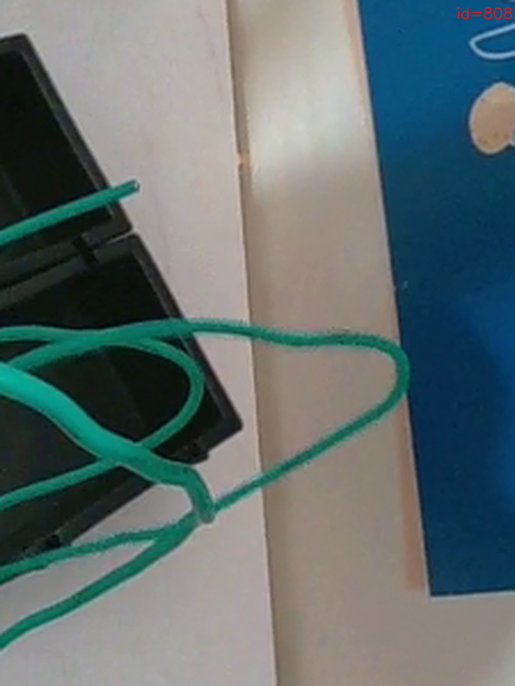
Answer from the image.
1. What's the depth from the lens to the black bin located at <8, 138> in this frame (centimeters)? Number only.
51.2
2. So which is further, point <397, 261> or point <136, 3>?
point <136, 3>
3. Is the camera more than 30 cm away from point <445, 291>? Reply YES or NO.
YES.
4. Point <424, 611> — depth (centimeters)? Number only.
45.6
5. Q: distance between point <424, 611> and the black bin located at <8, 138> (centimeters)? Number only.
34.5
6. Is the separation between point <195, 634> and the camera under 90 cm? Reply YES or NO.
YES.
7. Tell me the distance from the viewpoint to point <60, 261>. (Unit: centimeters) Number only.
45.0
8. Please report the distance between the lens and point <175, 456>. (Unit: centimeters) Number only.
45.7
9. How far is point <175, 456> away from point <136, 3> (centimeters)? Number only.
34.2
